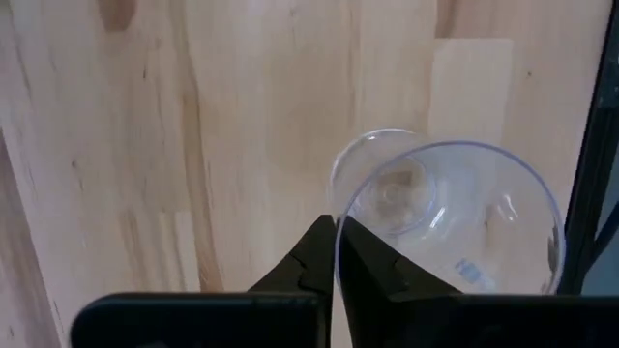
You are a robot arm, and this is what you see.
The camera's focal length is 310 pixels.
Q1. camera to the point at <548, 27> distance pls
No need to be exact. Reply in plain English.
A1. The camera is 6 inches from the point at <548, 27>.

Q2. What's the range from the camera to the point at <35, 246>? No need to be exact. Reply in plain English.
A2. It's roughly 7 inches from the lens.

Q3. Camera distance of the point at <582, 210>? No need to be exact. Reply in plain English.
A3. 7 inches.

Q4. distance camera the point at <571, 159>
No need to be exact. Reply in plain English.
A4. Roughly 7 inches from the viewpoint.

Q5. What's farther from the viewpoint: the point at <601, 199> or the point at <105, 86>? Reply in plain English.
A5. The point at <601, 199> is farther.

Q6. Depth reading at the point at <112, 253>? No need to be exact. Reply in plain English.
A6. Close to 7 inches.

